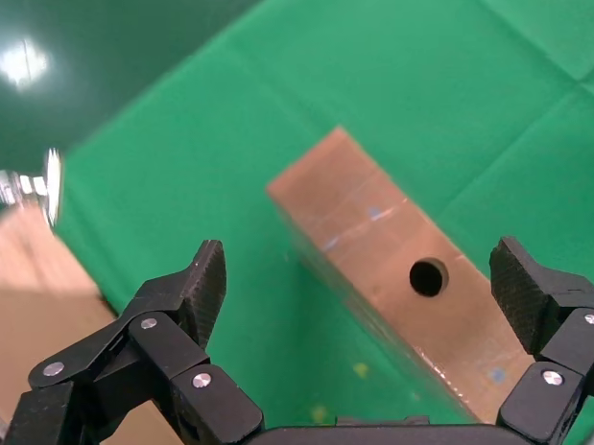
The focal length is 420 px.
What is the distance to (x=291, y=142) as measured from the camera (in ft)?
1.439

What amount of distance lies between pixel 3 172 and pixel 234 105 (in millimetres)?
235

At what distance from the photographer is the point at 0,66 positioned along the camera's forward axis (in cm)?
44.7

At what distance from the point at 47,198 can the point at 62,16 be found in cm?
19.1

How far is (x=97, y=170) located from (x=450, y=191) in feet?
1.189

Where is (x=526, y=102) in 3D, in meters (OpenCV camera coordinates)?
(0.255, -0.134, 0.445)

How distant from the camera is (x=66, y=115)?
441 mm

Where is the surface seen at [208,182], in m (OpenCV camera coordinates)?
(-0.089, -0.040, 0.433)

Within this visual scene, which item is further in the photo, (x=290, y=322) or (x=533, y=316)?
(x=290, y=322)

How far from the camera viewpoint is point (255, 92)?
0.445 metres

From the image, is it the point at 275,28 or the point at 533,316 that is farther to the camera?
the point at 275,28

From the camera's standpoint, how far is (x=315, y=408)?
40.8 cm

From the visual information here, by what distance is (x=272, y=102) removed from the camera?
0.444 meters

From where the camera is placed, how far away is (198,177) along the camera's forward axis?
434 mm

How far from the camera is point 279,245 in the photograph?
1.398 feet

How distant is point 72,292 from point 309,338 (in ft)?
0.742
